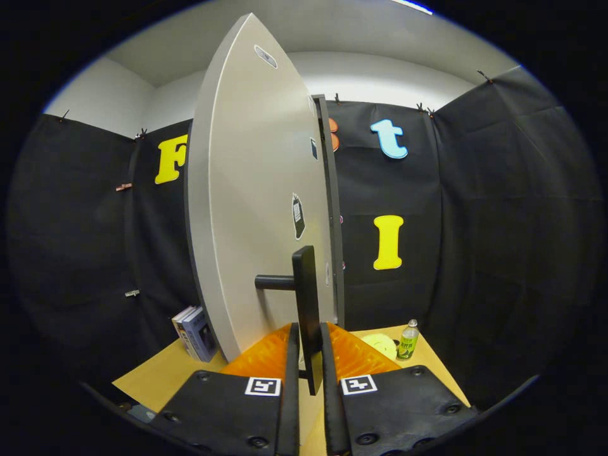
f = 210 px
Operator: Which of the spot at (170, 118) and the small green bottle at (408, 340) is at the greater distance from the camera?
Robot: the spot at (170, 118)
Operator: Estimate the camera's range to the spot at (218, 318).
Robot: ~102 mm
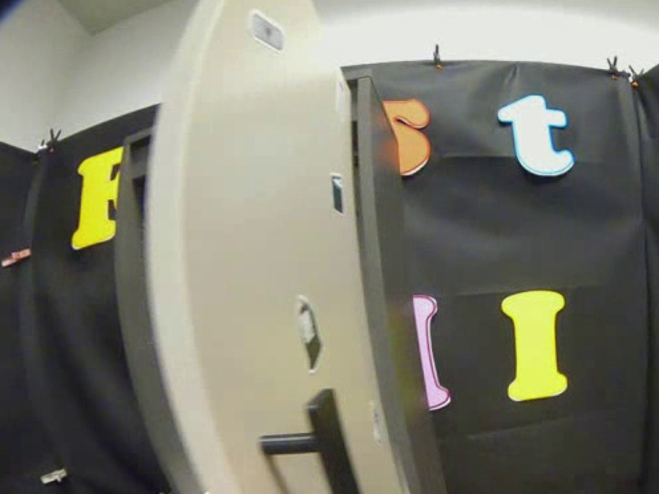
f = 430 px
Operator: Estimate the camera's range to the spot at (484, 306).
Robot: ~1026 mm
